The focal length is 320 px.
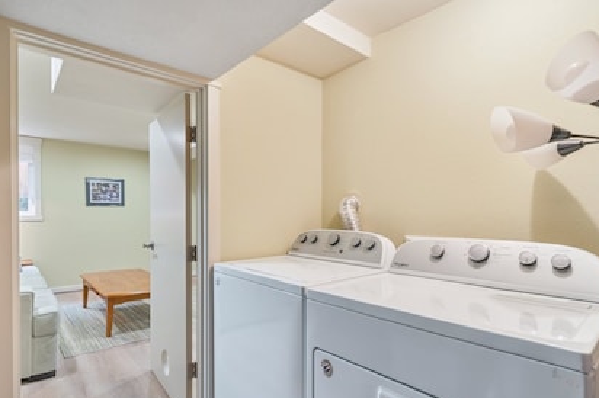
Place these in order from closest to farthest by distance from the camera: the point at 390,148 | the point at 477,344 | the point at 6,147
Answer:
the point at 477,344 → the point at 6,147 → the point at 390,148

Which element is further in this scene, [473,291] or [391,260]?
[391,260]

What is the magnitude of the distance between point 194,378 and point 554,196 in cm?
197

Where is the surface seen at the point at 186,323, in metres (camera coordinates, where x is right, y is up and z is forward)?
(-0.64, -0.71, 1.74)

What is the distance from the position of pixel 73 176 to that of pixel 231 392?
4734mm

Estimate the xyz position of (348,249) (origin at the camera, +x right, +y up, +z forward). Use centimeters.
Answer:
(25, -28, 172)

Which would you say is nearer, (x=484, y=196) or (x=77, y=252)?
(x=484, y=196)

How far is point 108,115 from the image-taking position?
350 centimetres

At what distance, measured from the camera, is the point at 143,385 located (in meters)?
2.15

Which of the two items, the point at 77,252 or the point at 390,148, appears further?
the point at 77,252

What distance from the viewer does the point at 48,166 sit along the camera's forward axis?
461 cm

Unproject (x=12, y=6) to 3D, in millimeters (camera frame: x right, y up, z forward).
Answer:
(-1012, 670, 1121)

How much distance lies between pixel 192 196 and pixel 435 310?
1372mm

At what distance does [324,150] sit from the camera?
231 centimetres

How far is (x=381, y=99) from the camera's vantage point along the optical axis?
2.01 meters

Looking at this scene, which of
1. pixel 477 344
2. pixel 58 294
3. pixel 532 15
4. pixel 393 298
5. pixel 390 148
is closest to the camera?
pixel 477 344

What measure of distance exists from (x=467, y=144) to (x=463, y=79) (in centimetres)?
33

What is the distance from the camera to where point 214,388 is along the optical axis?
5.46 feet

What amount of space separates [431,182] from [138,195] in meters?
5.02

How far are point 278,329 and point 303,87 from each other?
1607 mm

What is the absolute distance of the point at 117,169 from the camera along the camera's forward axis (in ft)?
17.2

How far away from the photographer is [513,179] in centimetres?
150

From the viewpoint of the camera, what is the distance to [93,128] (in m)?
4.08
